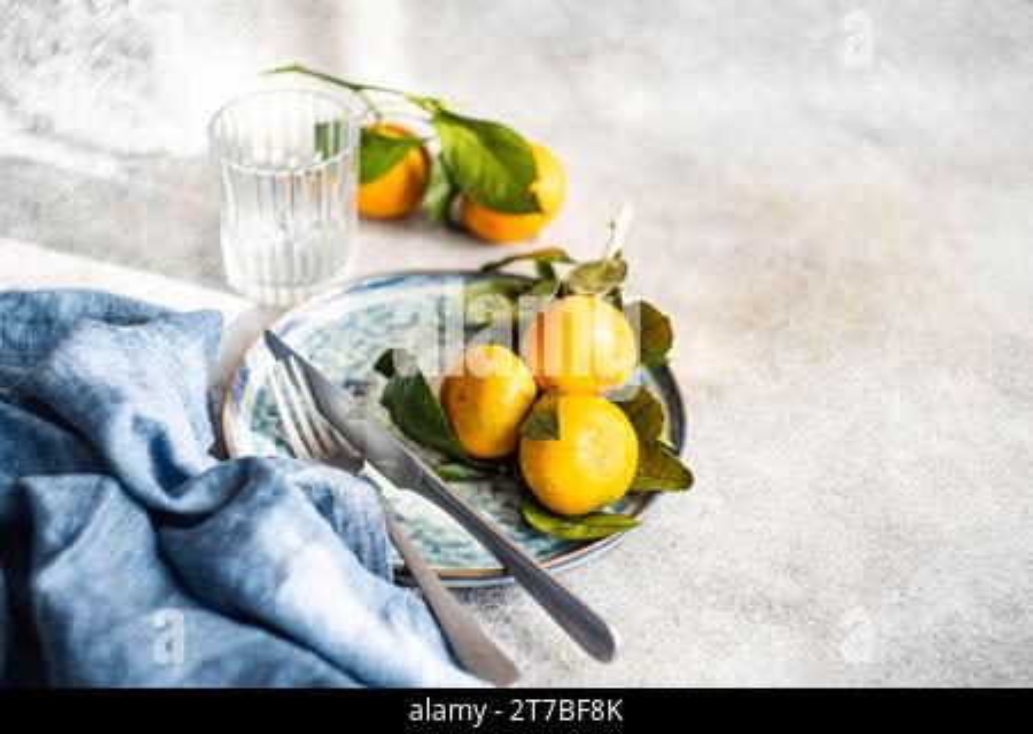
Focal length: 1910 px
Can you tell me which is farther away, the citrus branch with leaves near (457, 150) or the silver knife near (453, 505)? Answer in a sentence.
Ranking the citrus branch with leaves near (457, 150) and the silver knife near (453, 505) by depth, the farther comes out as the citrus branch with leaves.
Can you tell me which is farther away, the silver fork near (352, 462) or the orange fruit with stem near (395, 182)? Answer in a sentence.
Ranking the silver fork near (352, 462) and the orange fruit with stem near (395, 182) by depth, the farther comes out as the orange fruit with stem.
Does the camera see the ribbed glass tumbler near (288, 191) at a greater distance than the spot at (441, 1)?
No.
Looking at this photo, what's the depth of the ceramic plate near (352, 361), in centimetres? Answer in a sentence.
In camera coordinates, the ceramic plate near (352, 361) has a depth of 84.1 centimetres.
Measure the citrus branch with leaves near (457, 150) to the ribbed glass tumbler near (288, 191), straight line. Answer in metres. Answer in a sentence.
The distance of the citrus branch with leaves near (457, 150) from the ribbed glass tumbler near (288, 191) is about 0.087 metres.
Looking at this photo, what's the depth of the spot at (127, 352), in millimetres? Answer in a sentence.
The depth of the spot at (127, 352) is 749 millimetres.
